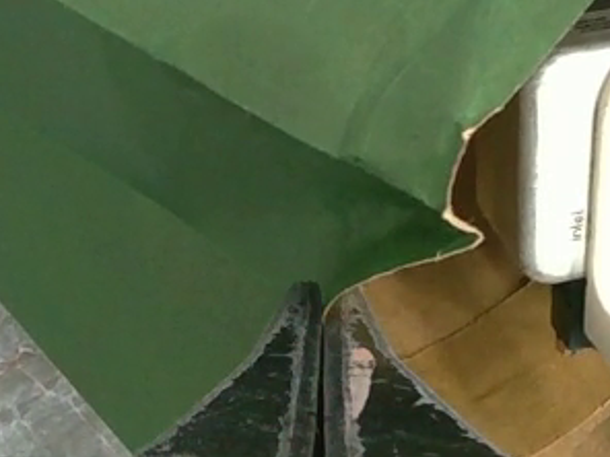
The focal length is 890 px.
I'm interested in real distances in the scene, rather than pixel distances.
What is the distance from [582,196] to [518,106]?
0.017 m

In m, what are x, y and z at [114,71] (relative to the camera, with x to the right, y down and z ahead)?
(-0.031, -0.026, 0.147)

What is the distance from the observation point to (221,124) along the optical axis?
0.428ft

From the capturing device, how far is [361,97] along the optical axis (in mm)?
115

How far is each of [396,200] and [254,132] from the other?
0.026 meters

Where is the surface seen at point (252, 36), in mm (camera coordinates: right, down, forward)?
(-8, -28, 130)

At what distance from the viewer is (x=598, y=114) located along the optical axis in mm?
127

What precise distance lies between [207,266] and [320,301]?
0.033 m

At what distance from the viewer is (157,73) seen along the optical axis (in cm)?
13.7

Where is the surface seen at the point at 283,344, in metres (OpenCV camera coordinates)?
(-0.003, 0.015, 0.113)

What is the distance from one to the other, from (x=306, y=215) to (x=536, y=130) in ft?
0.117

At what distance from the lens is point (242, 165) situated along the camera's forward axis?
0.132m

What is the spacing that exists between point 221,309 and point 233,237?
0.80 inches

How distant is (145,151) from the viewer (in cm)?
15.3

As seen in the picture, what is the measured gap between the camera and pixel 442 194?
105 millimetres

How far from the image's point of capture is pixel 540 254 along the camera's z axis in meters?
0.137

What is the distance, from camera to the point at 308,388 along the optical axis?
10.0 cm
